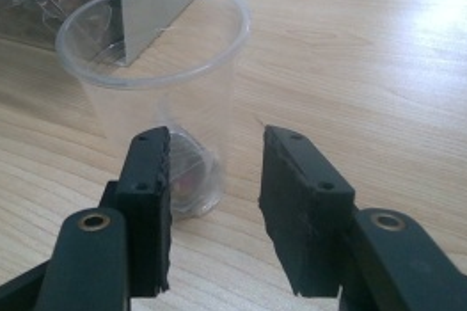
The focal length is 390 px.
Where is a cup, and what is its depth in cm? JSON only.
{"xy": [151, 41], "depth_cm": 17.9}
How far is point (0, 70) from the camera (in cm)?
30.0
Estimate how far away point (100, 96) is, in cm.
13.0
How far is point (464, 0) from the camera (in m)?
0.305
